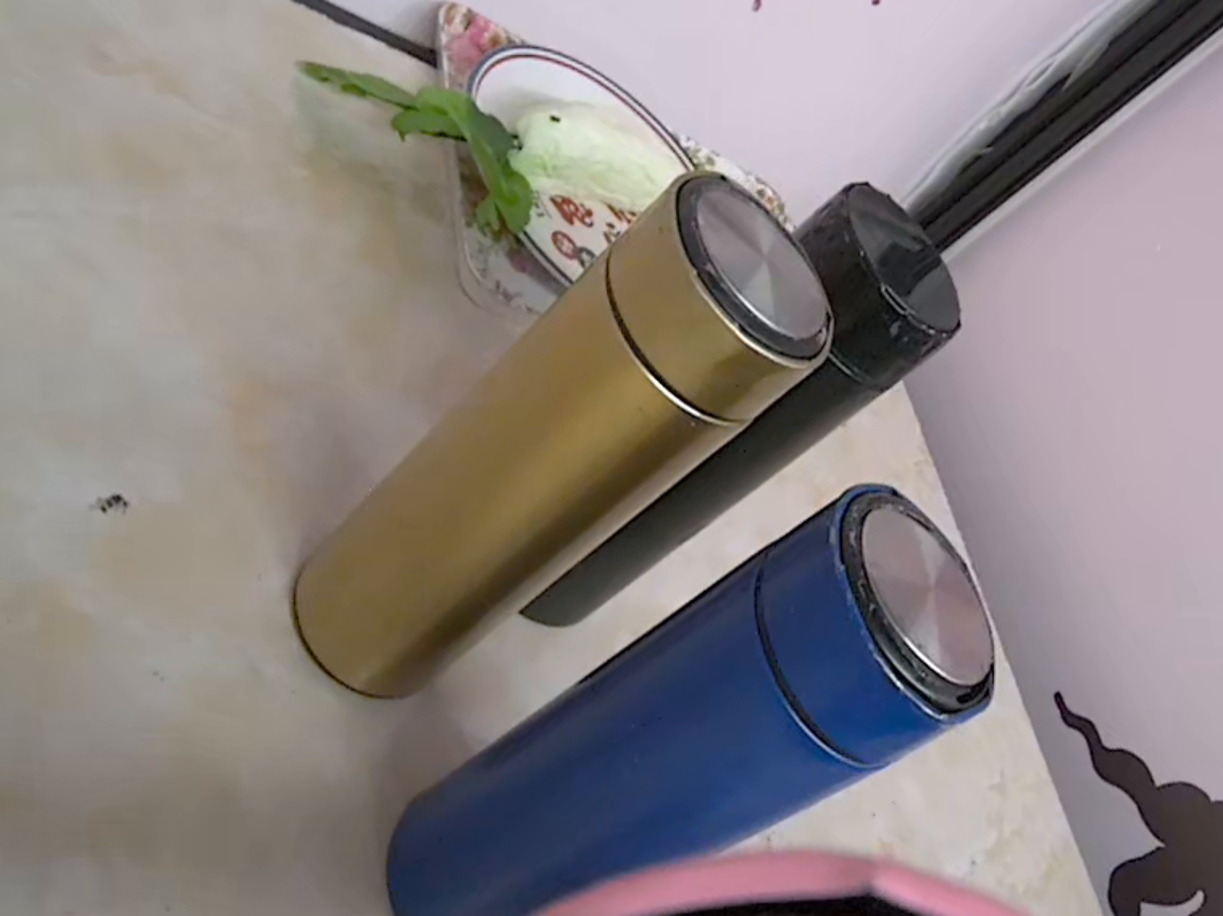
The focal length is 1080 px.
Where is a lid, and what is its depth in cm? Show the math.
Location: (875, 258)
Opposite edges: (813, 215), (927, 355)
Size in the image = sqrt((927 - 813)**2 + (355 - 215)**2) = 181 px
Real size ~ 5.9 cm
Distance from the camera = focal length * real size / size in the image = 1080 * 5.9 / 181 = 35.2 cm
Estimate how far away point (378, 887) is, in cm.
37.0
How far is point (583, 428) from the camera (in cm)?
30.8
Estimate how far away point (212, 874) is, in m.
0.33
